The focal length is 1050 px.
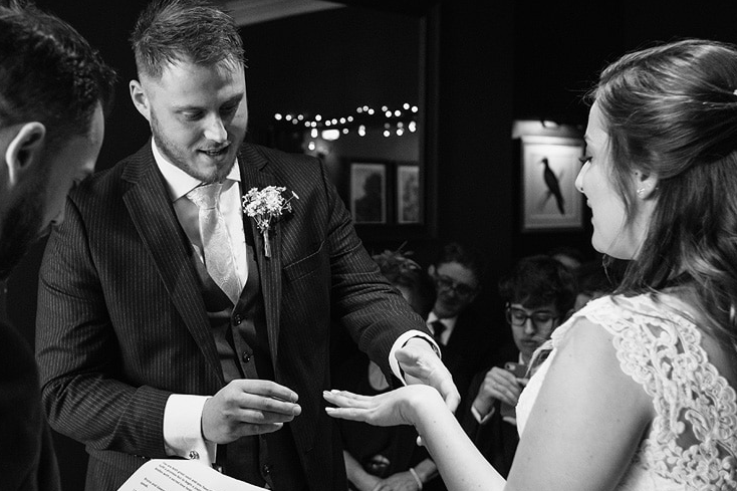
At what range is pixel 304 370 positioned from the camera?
222cm

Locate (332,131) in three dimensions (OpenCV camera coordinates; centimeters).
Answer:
(-18, -57, 529)

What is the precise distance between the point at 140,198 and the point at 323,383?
571mm

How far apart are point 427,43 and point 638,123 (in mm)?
4128

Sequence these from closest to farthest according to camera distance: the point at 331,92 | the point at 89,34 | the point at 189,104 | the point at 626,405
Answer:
the point at 626,405 < the point at 189,104 < the point at 89,34 < the point at 331,92

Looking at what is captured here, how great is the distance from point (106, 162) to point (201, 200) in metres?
2.12

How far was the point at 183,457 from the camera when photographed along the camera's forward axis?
80.4 inches

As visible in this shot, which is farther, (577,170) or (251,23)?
(577,170)

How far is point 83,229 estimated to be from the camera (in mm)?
2173

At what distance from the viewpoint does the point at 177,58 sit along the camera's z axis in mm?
2172

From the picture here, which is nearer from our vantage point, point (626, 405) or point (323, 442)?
point (626, 405)

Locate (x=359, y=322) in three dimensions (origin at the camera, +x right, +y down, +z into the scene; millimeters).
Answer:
(-20, 177, 2405)

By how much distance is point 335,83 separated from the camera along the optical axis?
526 centimetres

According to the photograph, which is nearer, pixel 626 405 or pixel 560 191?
pixel 626 405

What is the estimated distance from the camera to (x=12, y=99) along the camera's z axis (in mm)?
1097

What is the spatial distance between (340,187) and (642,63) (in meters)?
3.80

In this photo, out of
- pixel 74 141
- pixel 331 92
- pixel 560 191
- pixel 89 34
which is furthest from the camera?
pixel 560 191

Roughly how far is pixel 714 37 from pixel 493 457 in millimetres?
4612

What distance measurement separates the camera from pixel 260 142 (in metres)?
4.90

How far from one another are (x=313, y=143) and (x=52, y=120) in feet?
13.4

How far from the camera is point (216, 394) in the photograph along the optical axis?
201 centimetres

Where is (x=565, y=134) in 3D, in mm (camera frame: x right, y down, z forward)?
(1353, -763, 7340)

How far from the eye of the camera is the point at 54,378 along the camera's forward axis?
6.99 feet
